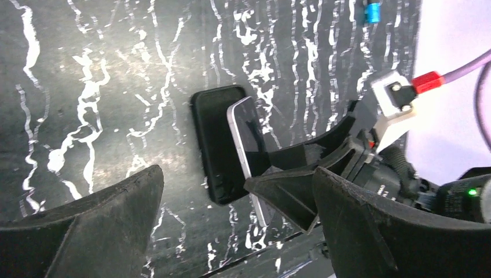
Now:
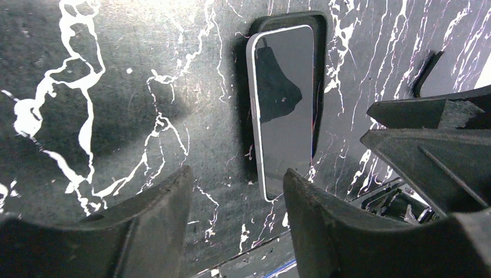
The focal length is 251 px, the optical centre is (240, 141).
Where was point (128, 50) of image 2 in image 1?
[115, 118]
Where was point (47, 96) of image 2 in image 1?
[68, 147]
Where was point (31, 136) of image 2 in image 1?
[56, 172]
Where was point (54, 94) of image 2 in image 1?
[72, 146]
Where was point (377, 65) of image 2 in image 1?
[301, 114]
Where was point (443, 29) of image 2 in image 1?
[354, 85]
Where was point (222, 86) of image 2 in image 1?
[178, 136]
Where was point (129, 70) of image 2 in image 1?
[116, 130]
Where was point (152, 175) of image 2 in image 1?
hidden
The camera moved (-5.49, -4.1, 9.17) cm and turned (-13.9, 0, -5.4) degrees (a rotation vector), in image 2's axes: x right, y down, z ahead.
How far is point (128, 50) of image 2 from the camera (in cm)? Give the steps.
Same point in image 1: (115, 118)
Lens distortion: small
Corrected for the turn = (115, 118) rotated by (13.9, 0, 5.4) degrees = (113, 41)
Shift in x = 113 - 128 = -15 px
Pixels from centre = 113 - 240 = -127 px
Depth = (focal length * move right - pixels from centre * move ahead) / shift = (251 * (-5.49) - (-127) * 9.17) / (-15) = (-1377.99 - (-1164.59)) / (-15) = -213.4 / (-15) = 14.2 cm
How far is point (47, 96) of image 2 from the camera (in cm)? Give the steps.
Same point in image 1: (68, 147)
Lens distortion: small
Corrected for the turn = (68, 147) rotated by (13.9, 0, 5.4) degrees = (66, 68)
Shift in y = 68 - 96 = -28 px
Pixels from centre = 68 - 141 = -73 px
Depth = (focal length * move down - pixels from centre * move ahead) / shift = (251 * (-4.1) - (-73) * 9.17) / (-28) = (-1029.1 - (-669.41)) / (-28) = -359.69 / (-28) = 12.8 cm
